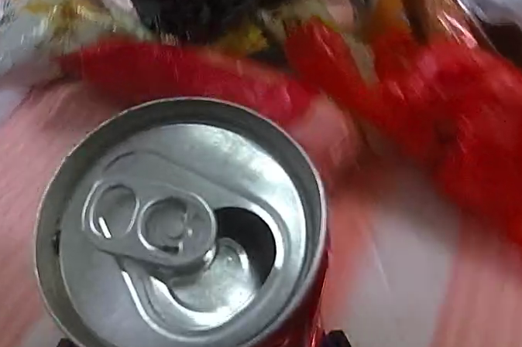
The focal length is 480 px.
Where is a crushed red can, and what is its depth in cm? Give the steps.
Pixel: (182, 227)
Endpoints: (78, 345), (324, 266)
Size in pixels = sqrt((324 - 78)^2 + (345 - 266)^2) = 258 px
Physical size: about 4.3 cm
Depth = focal length * physical size / size in pixels = 480 * 4.3 / 258 = 8.0 cm
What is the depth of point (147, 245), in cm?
8.2
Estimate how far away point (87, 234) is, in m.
0.084
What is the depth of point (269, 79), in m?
0.146
